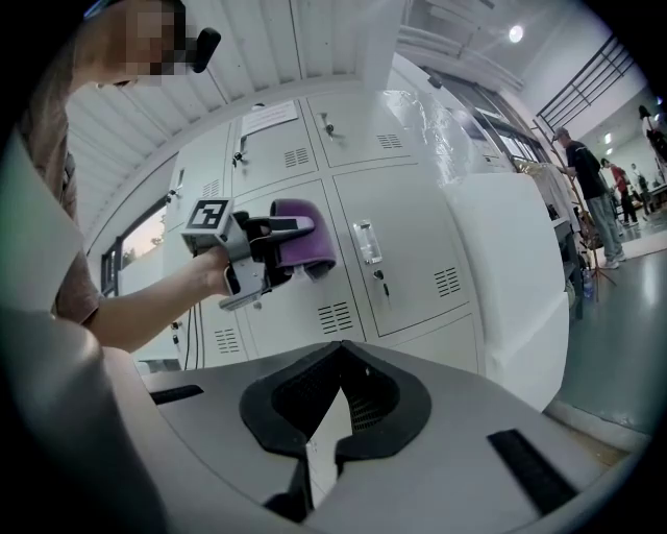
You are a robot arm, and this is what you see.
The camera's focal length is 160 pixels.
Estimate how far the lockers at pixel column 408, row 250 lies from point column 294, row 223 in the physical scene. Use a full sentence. distance from point column 294, row 223 to the lockers at pixel column 408, row 250 is roughly 264mm
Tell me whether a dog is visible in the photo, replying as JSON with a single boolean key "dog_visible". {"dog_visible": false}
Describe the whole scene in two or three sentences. A wide-angle view shows a person holding a gripper-like device with a square black-and-white marker on it, next to a purple object, in front of a bank of pale metal lockers. Part of another gripper with black jaws fills the bottom of the view. On the right, the room opens up to a shiny floor where several people are standing in the background.
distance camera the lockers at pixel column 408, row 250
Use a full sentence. The lockers at pixel column 408, row 250 lie at roughly 355mm from the camera.
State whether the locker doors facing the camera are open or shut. The locker doors facing the camera are shut.
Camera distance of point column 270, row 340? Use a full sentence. The camera is separated from point column 270, row 340 by 330mm.
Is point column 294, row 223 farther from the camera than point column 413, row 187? No
